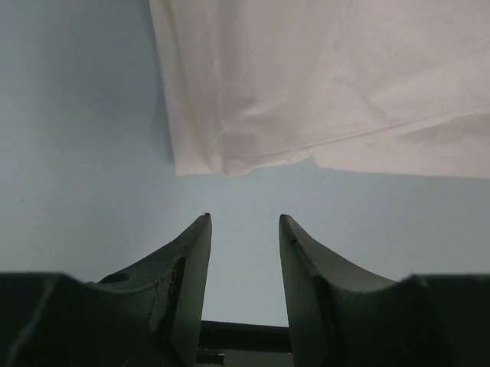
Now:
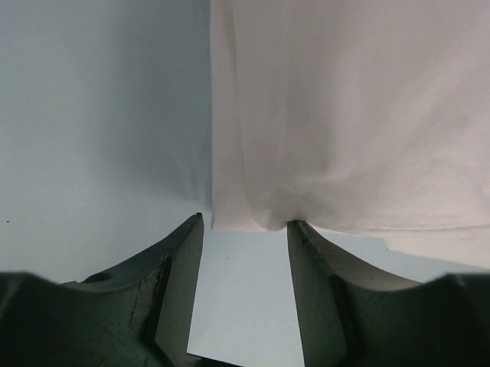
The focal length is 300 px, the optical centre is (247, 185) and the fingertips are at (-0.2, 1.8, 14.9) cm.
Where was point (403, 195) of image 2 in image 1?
[315, 114]
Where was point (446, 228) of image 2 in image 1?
[353, 135]
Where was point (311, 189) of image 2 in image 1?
[247, 123]
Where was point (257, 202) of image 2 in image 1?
[208, 148]
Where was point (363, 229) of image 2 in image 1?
[295, 150]
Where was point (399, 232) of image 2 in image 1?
[321, 146]
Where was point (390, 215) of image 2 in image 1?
[311, 133]
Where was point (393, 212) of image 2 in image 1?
[313, 130]
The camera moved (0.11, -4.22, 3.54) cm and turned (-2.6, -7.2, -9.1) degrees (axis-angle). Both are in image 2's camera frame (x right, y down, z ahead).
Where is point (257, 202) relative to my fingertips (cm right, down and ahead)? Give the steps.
Match in image 1: (208, 148)
Lens distortion: small
Corrected for the turn = (208, 148) rotated by (2.6, 7.2, 9.1) degrees = (253, 132)
Parallax in y = 132 - 202 = -70 px
Pixels from centre = 132 - 185 = -53 px
Depth = (focal length * move down - pixels from centre * move ahead) / parallax = (300 * (-4.22) - (-53) * 3.54) / (-70) = (-1266 - (-187.62)) / (-70) = -1078.38 / (-70) = 15.4 cm
Right of the camera = (x - centre x) * depth / focal length = (257 - 247) * 15.4 / 300 = 0.5 cm
Down from the camera = (y - centre y) * depth / focal length = (202 - 185) * 15.4 / 300 = 0.9 cm
Offset = (right, down, depth) - fingertips = (0.5, 0.9, 15.4) - (-0.2, 1.8, 14.9) = (0.7, -0.9, 0.5) cm
Would the fingertips close on that exact spot? maybe
